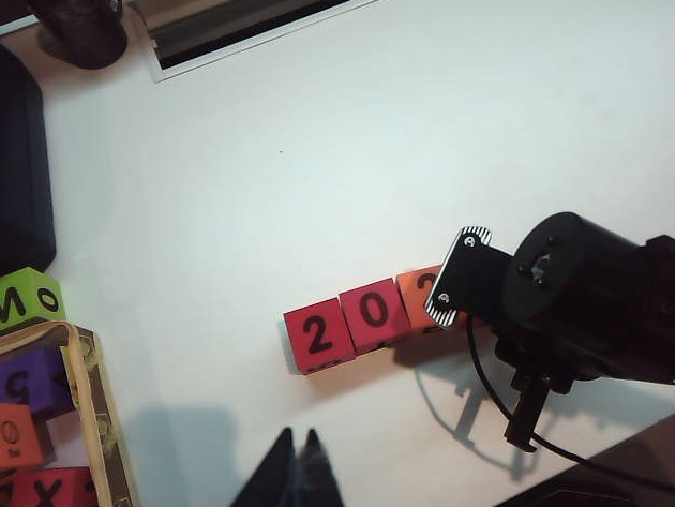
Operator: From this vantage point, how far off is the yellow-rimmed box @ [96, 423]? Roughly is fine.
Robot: approximately 413 millimeters
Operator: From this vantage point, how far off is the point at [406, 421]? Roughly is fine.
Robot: approximately 437 millimeters
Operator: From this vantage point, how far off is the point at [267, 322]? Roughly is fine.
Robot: approximately 477 millimeters
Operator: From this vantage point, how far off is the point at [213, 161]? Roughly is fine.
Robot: approximately 545 millimeters
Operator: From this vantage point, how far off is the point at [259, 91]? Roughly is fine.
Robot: approximately 574 millimeters
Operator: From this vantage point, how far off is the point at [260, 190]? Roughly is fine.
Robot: approximately 528 millimeters
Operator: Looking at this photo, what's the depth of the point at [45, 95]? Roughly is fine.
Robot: approximately 591 millimeters
